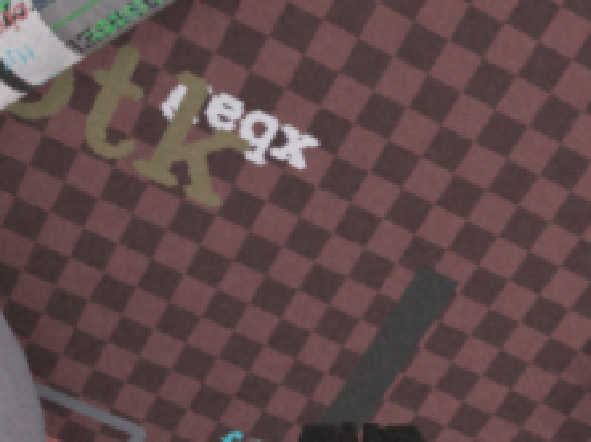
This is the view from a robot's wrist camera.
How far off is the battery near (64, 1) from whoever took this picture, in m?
0.173
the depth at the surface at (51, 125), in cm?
20.5
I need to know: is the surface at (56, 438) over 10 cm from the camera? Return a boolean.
True
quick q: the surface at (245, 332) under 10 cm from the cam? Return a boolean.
False
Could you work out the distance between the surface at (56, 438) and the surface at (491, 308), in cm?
10.8
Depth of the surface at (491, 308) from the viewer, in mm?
224
